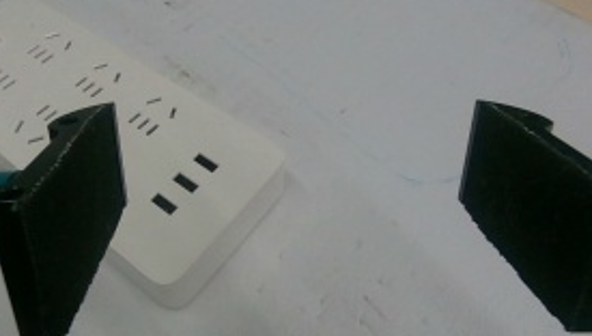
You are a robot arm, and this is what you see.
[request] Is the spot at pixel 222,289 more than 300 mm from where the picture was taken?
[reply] no
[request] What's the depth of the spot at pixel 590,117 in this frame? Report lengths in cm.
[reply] 29.1 cm
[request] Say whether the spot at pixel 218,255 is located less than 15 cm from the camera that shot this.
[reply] no
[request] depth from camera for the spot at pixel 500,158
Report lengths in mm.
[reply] 102 mm
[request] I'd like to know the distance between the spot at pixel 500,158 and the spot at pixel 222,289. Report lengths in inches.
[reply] 5.8 in
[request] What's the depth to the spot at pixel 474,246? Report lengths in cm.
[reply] 23.7 cm
